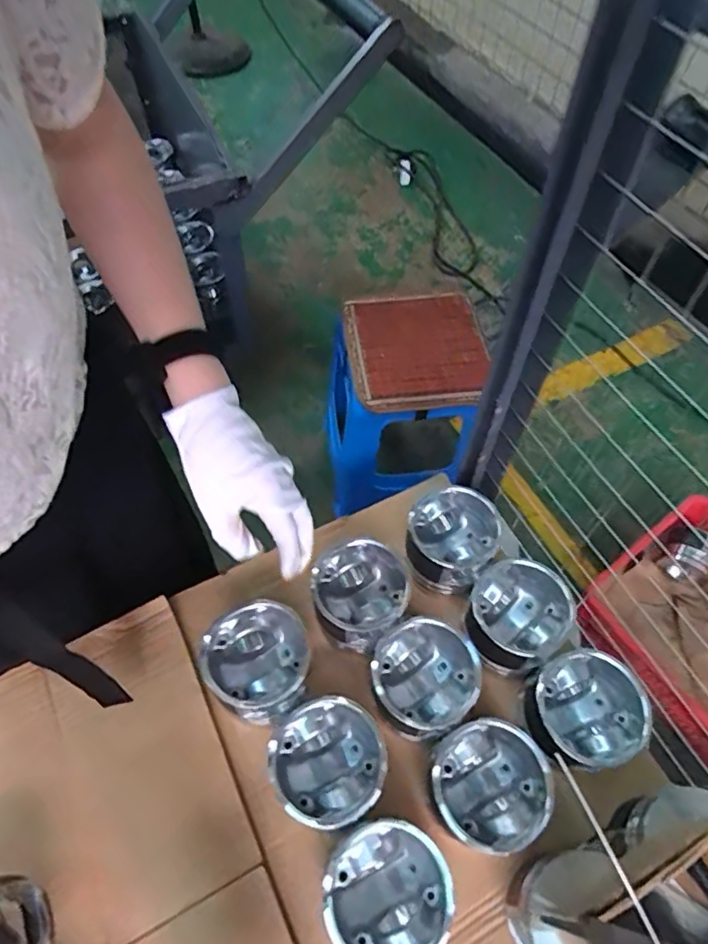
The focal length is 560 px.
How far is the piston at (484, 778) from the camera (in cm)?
55.4
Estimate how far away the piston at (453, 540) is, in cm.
70.9
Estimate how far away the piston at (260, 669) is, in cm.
62.6
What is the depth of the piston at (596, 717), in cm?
59.0
